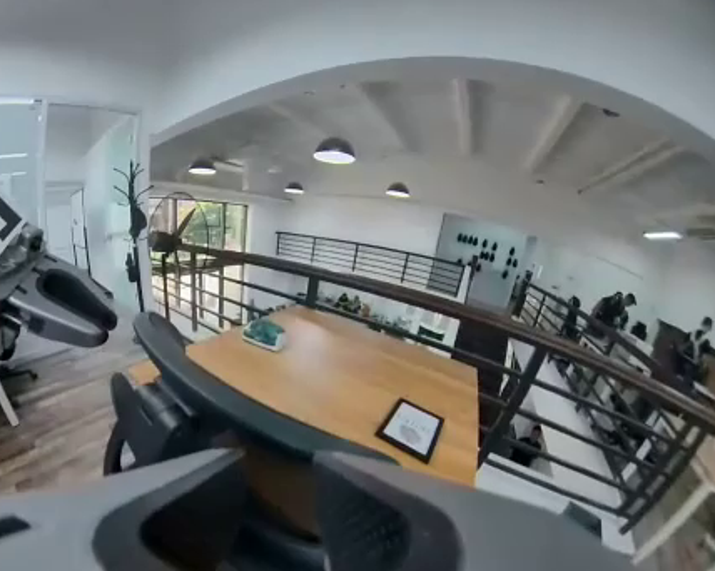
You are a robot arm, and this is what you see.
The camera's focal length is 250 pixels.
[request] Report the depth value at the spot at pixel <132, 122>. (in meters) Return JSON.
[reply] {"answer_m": 1.67}
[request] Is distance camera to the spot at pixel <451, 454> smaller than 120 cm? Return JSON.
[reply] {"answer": true}
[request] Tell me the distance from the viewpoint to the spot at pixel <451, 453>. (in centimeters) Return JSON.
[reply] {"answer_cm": 59}
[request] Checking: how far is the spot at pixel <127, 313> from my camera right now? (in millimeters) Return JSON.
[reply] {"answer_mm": 2178}
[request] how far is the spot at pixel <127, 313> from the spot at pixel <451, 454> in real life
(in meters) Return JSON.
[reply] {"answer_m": 3.36}
